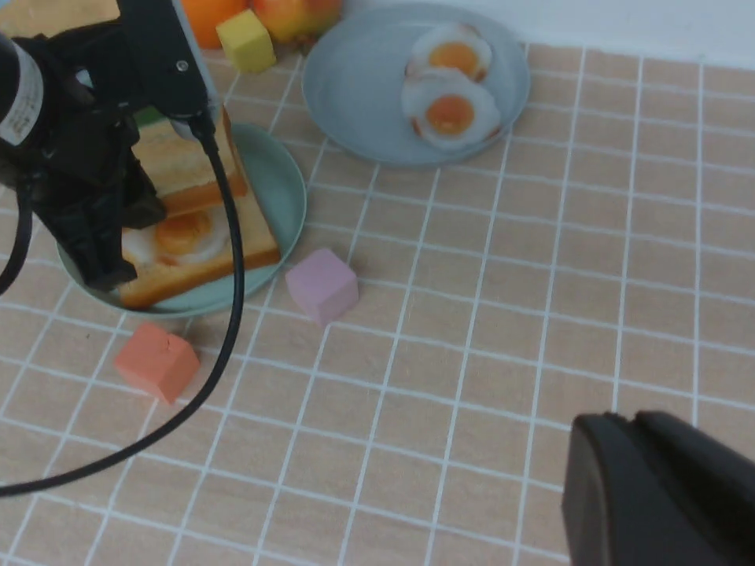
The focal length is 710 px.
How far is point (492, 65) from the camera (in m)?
0.610
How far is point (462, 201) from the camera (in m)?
0.546
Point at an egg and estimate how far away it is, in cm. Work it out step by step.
Pixel: (451, 48)
Edges: (413, 47), (492, 55)
Size in pixels = √((492 - 413)² + (55 - 47)²) = 79 px
True size ≈ 6.8 cm
Depth = focal length × true size / size in pixels = 710 × 6.8 / 79 = 61.1 cm
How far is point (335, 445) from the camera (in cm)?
45.1
